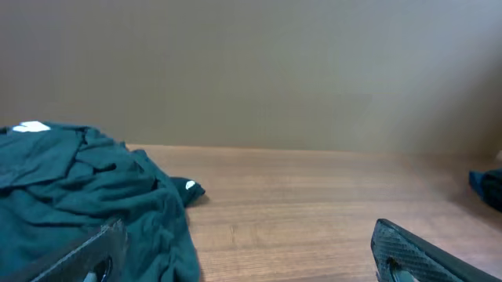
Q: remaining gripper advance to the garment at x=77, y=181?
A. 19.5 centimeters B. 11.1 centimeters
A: A.
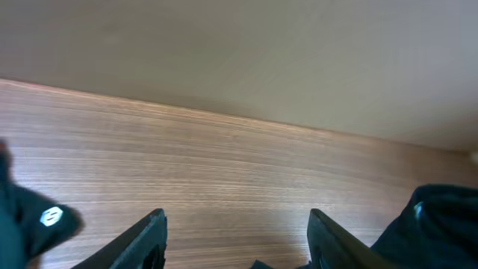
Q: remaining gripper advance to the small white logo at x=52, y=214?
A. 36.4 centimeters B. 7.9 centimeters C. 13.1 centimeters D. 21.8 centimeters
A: C.
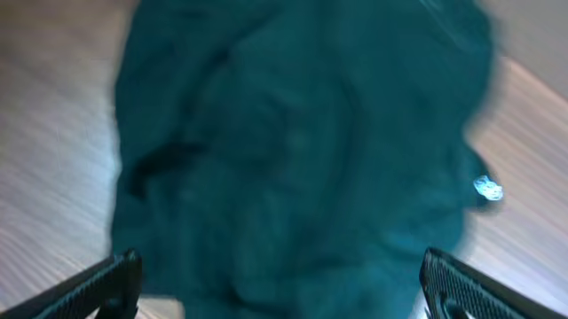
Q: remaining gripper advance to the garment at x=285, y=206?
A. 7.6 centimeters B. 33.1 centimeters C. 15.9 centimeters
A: C.
